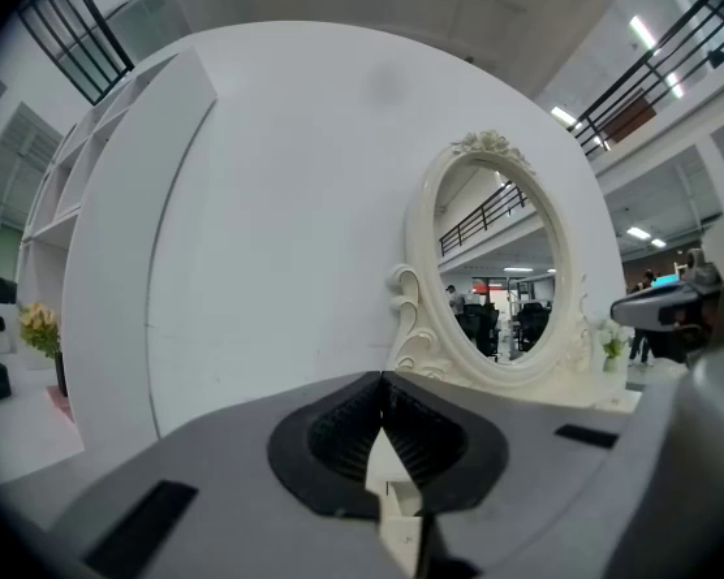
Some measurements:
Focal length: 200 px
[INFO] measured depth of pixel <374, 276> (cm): 43.4
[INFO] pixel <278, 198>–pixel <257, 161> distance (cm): 15.5
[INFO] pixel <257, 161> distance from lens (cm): 45.5
